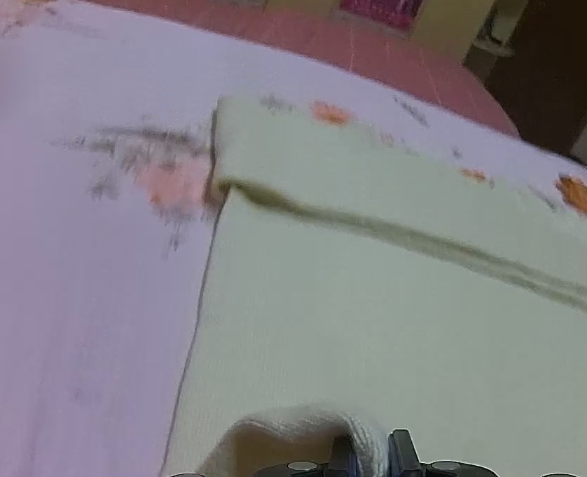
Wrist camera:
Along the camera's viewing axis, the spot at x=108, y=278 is 286 millimeters out.
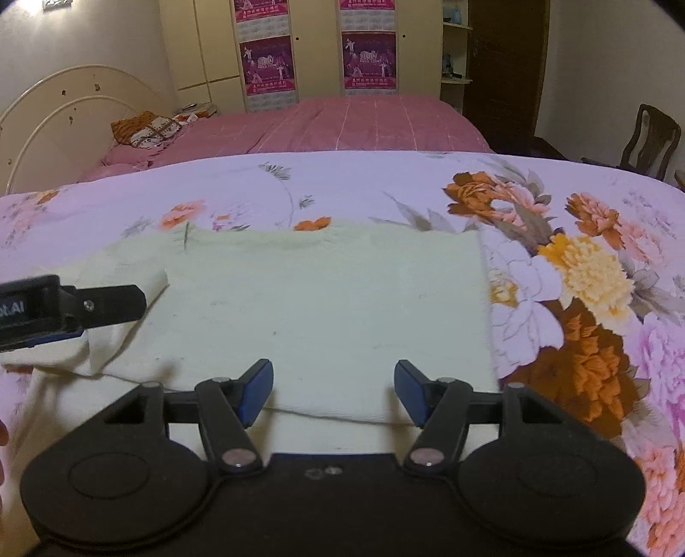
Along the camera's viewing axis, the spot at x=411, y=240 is 267 millimeters out.
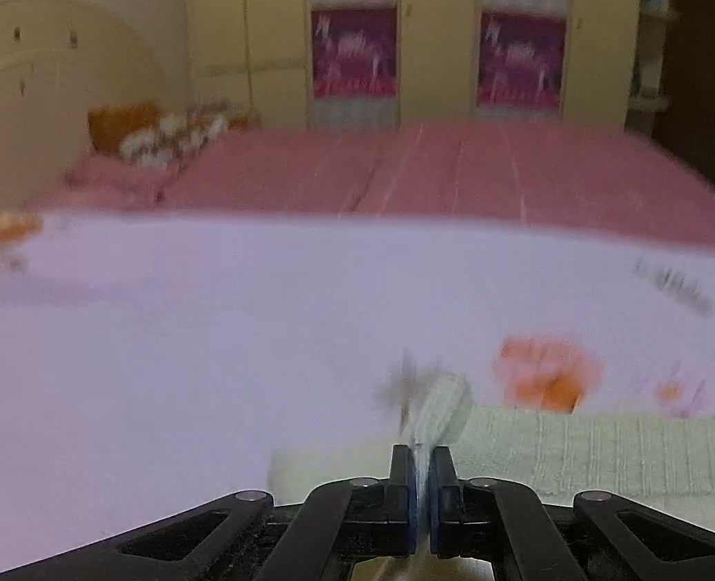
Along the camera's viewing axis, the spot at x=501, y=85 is 2161 millimeters out.
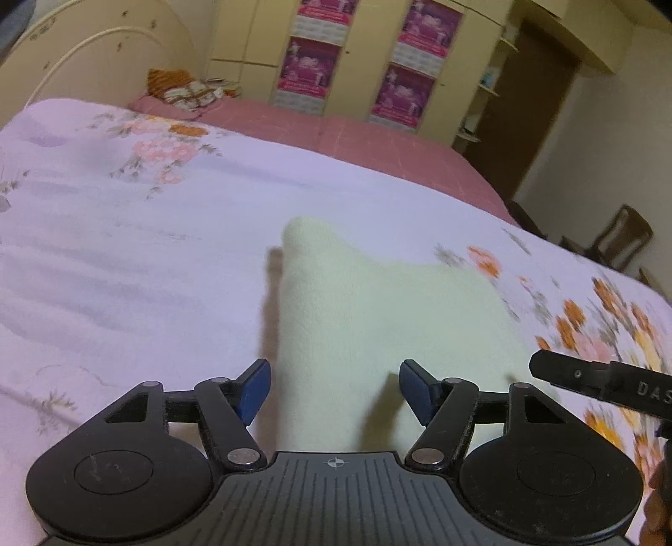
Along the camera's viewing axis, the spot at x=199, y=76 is 1698 millimeters out.
